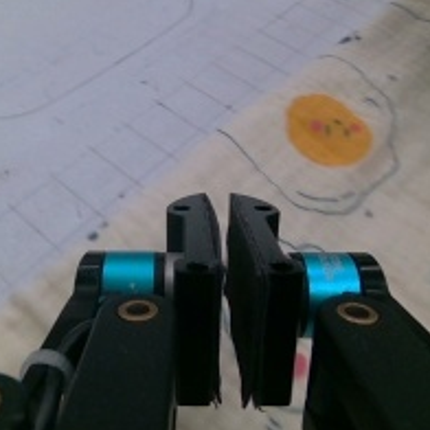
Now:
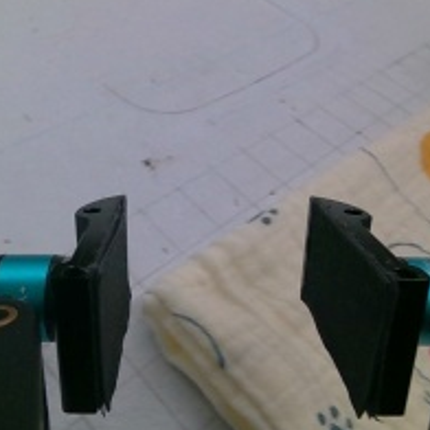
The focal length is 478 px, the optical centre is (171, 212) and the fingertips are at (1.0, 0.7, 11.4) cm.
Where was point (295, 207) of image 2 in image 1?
[133, 213]
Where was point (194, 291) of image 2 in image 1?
[6, 337]
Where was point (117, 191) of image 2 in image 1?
out of view
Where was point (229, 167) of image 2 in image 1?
[74, 172]
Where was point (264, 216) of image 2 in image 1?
[97, 229]
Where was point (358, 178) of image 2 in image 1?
[210, 163]
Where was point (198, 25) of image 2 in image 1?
[55, 4]
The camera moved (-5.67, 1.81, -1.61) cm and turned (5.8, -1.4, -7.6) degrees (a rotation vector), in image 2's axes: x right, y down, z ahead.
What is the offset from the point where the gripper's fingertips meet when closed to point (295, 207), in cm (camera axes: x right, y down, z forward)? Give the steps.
In image 1: (133, 213)
Lens distortion: small
With the camera's turn undone = (133, 213) rotated by (-5.8, 1.4, 7.6) degrees = (142, 257)
Shift in x = 142 − 295 = -153 px
Pixels from centre = 142 − 171 = -29 px
Depth = (focal length × move right − pixels from centre × move ahead) ÷ shift = (478 × (-5.67) − (-29) × (-1.61)) ÷ (-153) = (-2710.26 − 46.69) ÷ (-153) = -2756.95 ÷ (-153) = 18.0 cm
Right of the camera = (x − centre x) × depth ÷ focal length = (295 − 171) × 18.0 ÷ 478 = 4.7 cm
Down from the camera = (y − centre y) × depth ÷ focal length = (207 − 212) × 18.0 ÷ 478 = -0.2 cm
Offset = (right, down, depth) − fingertips = (4.7, -0.2, 18.0) − (1.0, 0.7, 11.4) = (3.7, -0.9, 6.6) cm
Between the fingers? no
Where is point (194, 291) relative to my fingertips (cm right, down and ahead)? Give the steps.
In image 1: (6, 337)
Lens distortion: small
With the camera's turn undone = (6, 337) rotated by (-5.8, 1.4, 7.6) degrees = (-4, 366)
Shift in x = -4 − 194 = -198 px
Pixels from centre = -4 − 171 = -175 px
Depth = (focal length × move right − pixels from centre × move ahead) ÷ shift = (478 × (-5.67) − (-175) × (-1.61)) ÷ (-198) = (-2710.26 − 281.75) ÷ (-198) = -2992.01 ÷ (-198) = 15.1 cm
Right of the camera = (x − centre x) × depth ÷ focal length = (194 − 171) × 15.1 ÷ 478 = 0.7 cm
Down from the camera = (y − centre y) × depth ÷ focal length = (291 − 212) × 15.1 ÷ 478 = 2.5 cm
Offset = (right, down, depth) − fingertips = (0.7, 2.5, 15.1) − (1.0, 0.7, 11.4) = (-0.3, 1.8, 3.7) cm
Between the fingers? no
